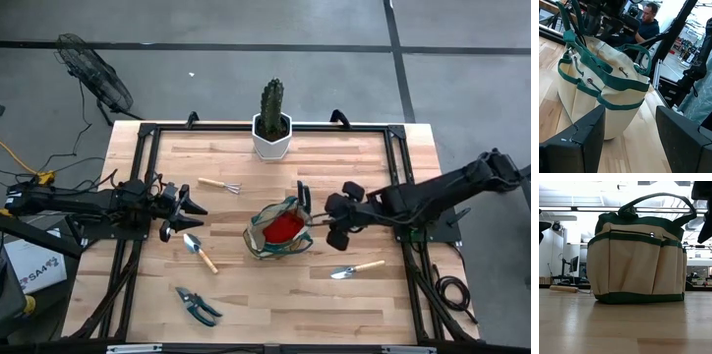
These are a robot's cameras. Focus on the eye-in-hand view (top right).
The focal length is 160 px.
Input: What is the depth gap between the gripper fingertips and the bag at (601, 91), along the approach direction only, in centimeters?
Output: 12.9
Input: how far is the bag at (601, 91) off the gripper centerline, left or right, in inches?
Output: 1.3 to the left
